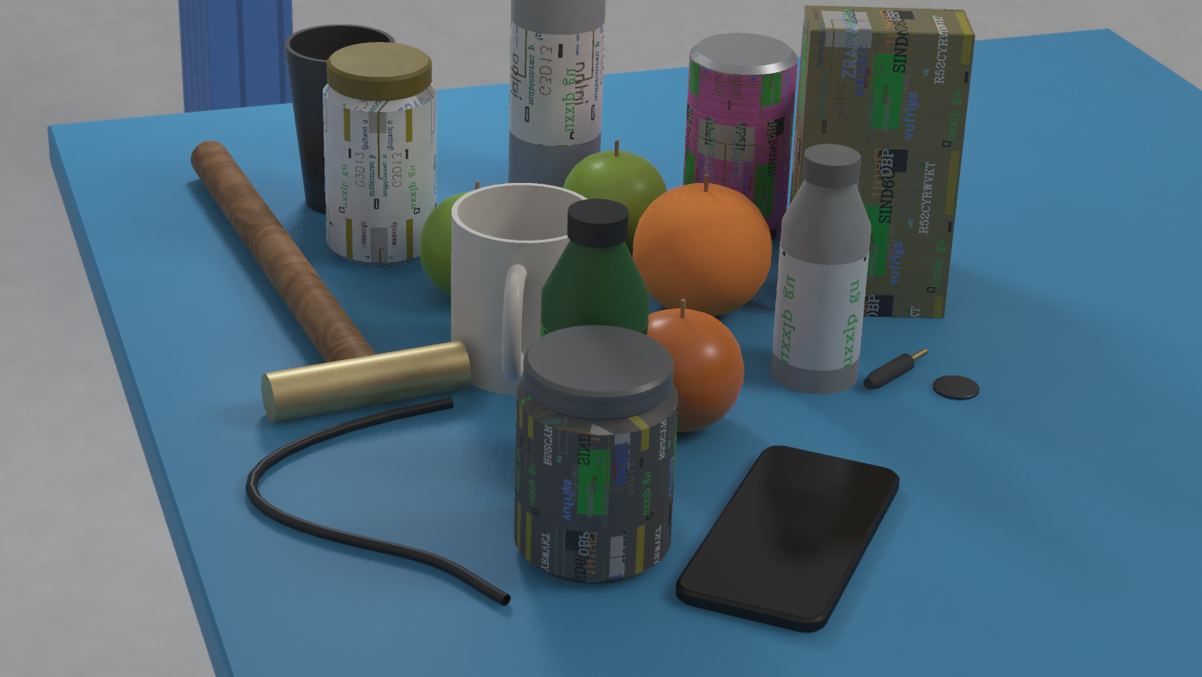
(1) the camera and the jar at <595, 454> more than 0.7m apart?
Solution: Yes
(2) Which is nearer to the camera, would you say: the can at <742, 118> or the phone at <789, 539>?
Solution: The phone, I think.
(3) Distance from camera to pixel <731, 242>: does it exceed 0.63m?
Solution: Yes
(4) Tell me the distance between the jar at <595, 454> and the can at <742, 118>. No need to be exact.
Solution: Roughly 0.4m.
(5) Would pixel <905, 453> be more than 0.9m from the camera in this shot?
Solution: Yes
